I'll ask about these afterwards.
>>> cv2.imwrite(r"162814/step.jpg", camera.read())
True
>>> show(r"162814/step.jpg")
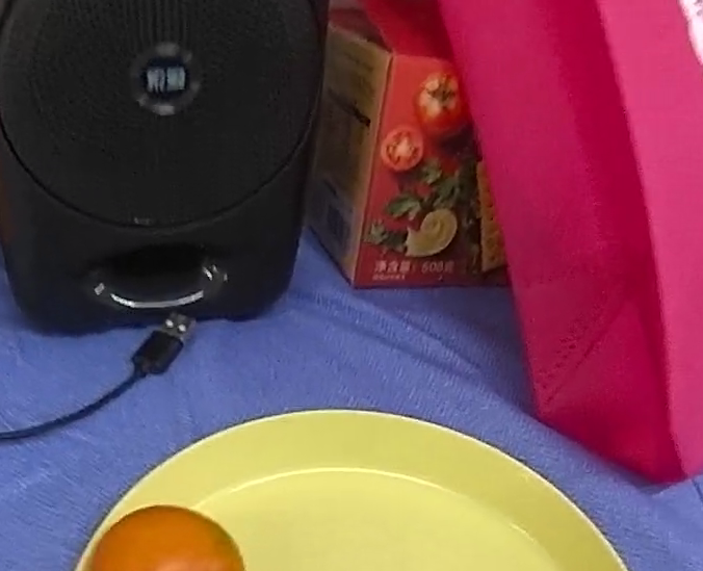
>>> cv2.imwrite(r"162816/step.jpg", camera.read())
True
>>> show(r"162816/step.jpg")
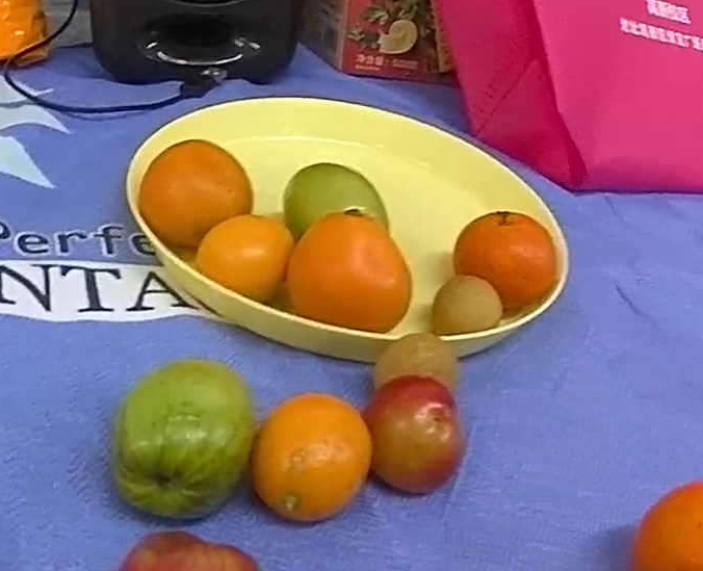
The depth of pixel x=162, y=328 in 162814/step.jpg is 30.6 centimeters.
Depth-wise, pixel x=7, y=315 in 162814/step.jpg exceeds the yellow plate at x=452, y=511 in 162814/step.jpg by 4.1 centimeters.
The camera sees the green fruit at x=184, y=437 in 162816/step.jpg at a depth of 18.0 centimeters.
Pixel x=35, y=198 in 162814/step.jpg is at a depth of 26.8 centimeters.
